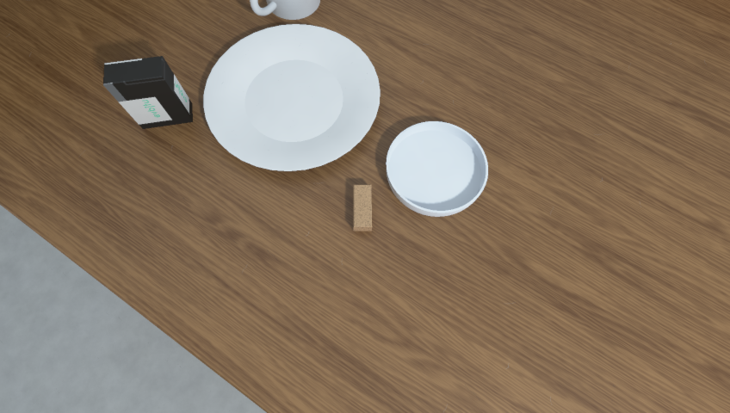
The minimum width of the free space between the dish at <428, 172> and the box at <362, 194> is 2 cm.
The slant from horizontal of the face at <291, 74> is 0°.
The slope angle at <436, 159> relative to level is 0°.
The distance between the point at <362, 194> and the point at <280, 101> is 17 cm.
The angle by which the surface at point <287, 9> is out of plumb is 0°.
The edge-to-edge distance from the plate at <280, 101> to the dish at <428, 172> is 3 cm.
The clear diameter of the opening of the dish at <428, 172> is 11 cm.
